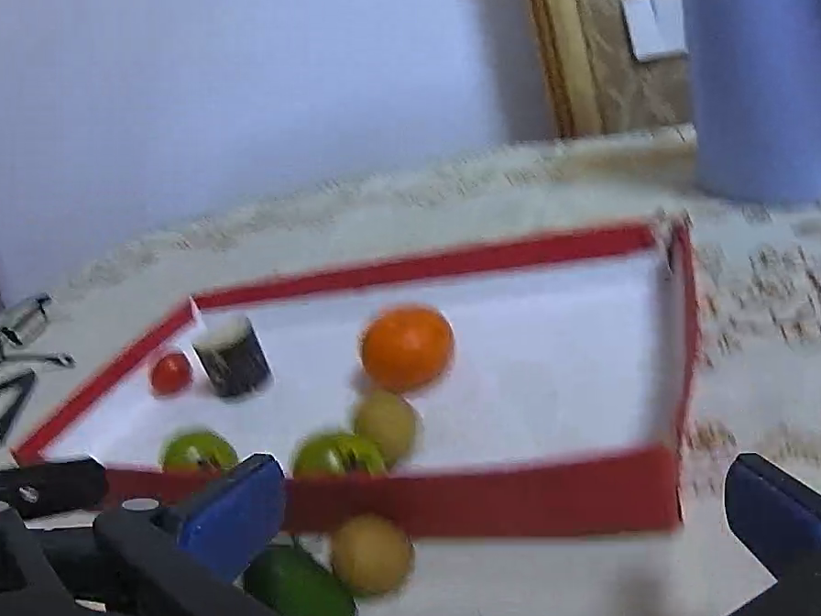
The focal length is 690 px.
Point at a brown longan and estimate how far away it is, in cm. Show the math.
Position in the image: (385, 423)
Edge pixels: (362, 397), (413, 451)
Span in the image = √((413 - 362)² + (451 - 397)²) = 74 px
Physical span ≈ 2.9 cm
Distance = focal length × physical span / span in the image = 690 × 2.9 / 74 = 27.0 cm
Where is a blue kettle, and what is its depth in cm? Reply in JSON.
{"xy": [789, 24], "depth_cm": 38.2}
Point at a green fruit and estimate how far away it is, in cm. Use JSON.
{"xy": [302, 592], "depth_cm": 17.6}
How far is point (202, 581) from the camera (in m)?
0.069
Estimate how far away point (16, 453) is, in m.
0.274
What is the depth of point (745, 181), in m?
0.443
